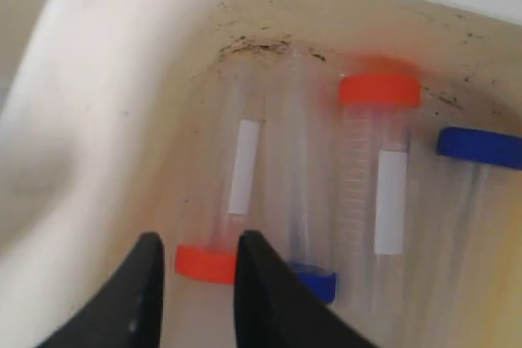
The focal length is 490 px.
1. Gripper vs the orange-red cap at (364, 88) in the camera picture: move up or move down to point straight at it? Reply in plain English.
Move up in the image.
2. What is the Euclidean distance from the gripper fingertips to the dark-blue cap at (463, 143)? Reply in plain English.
The fingertips are 14.5cm from the dark-blue cap at (463, 143).
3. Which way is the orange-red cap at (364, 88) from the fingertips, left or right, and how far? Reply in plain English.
7.6cm to the right to line up with the orange-red cap at (364, 88).
